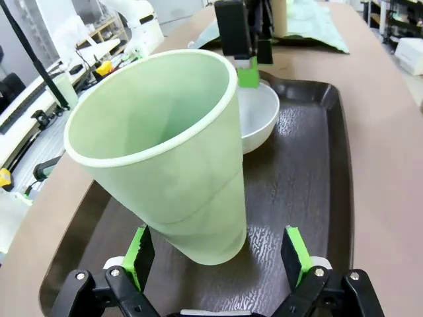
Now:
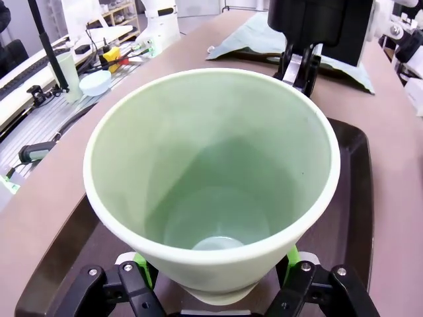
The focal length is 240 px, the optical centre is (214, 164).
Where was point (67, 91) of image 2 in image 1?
[68, 109]
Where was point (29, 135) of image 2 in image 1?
[40, 155]
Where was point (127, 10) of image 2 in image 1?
[113, 25]
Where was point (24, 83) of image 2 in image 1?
[26, 111]
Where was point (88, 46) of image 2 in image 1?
[80, 65]
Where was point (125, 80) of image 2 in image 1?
hidden
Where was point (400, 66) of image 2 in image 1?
[390, 29]
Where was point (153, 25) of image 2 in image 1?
[137, 34]
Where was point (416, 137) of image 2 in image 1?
[394, 84]
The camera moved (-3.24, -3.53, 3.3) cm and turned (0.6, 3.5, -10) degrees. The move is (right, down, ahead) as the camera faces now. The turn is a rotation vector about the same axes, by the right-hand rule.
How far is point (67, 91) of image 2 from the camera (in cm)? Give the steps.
In image 1: (68, 109)
Lens distortion: too large to triangulate
Depth by eye ≈ 61.0 cm
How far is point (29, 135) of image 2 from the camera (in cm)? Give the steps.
In image 1: (40, 155)
Lens distortion: too large to triangulate
Depth by eye ≈ 60.0 cm
